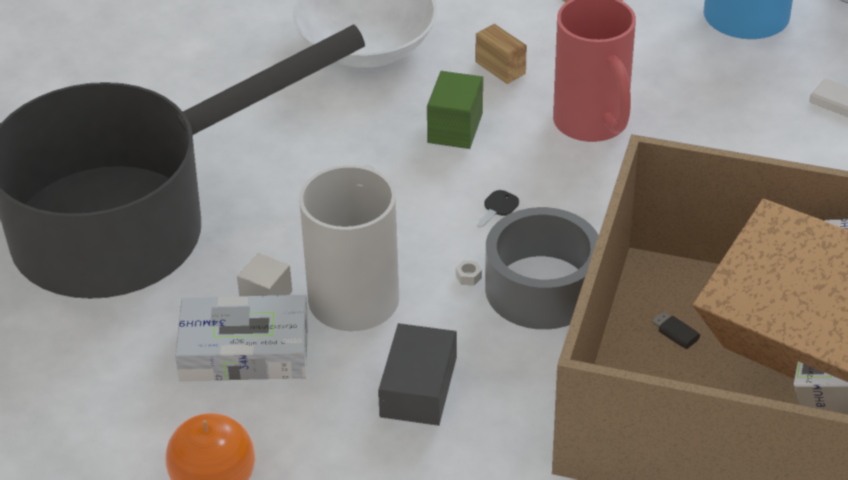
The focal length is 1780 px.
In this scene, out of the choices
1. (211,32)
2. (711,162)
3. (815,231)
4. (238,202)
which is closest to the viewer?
(815,231)

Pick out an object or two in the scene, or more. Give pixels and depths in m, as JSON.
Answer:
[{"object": "mug", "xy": [593, 68], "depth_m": 1.549}, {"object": "key", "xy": [498, 205], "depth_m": 1.542}]

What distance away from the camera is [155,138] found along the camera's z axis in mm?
1552

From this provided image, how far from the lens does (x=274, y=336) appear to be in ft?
4.579

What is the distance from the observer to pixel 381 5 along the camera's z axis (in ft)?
5.709

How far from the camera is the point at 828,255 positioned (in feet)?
4.232

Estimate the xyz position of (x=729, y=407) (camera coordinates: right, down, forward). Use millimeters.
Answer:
(210, 115, 1226)

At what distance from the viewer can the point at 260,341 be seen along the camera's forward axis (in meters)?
1.392

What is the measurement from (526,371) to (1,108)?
58.1 cm

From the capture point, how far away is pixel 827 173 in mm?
1388

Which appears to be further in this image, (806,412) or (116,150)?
(116,150)

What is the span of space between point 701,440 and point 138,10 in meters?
0.788

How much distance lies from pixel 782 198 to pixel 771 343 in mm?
174

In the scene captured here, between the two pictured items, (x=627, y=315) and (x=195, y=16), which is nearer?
(x=627, y=315)

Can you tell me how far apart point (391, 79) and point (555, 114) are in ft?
0.545

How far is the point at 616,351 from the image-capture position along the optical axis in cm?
141.5

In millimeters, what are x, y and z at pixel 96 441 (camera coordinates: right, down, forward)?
(-250, 154, 1360)

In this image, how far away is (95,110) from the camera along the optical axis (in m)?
1.544
